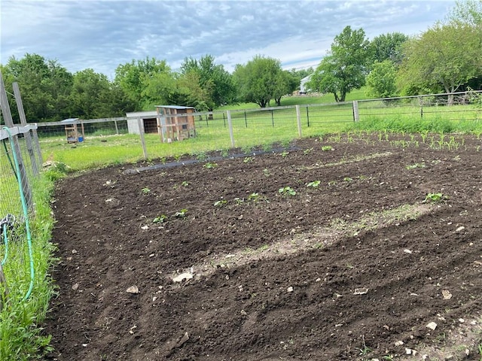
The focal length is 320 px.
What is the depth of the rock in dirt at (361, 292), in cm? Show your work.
Endpoints: (353, 291), (368, 291)
Actual size ≈ 10.7 cm
Size in pixels = 368 - 353 = 15 px
Depth = focal length · actual size / size in pixels = 320 · 10.7 / 15 = 228.3 cm
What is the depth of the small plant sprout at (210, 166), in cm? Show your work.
Endpoints: (203, 165), (217, 165)
Actual size ≈ 34.0 cm
Size in pixels = 217 - 203 = 14 px
Depth = focal length · actual size / size in pixels = 320 · 34.0 / 14 = 777.1 cm
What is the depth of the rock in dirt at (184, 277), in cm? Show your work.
Endpoints: (172, 279), (193, 274)
Actual size ≈ 18.7 cm
Size in pixels = √((193 - 172)² + (279 - 274)²) = 22 px
Depth = focal length · actual size / size in pixels = 320 · 18.7 / 22 = 272.0 cm
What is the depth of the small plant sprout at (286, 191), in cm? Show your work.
Endpoints: (278, 191), (296, 192)
Actual size ≈ 27.1 cm
Size in pixels = √((296 - 278)² + (192 - 191)²) = 18 px
Depth = focal length · actual size / size in pixels = 320 · 27.1 / 18 = 481.8 cm
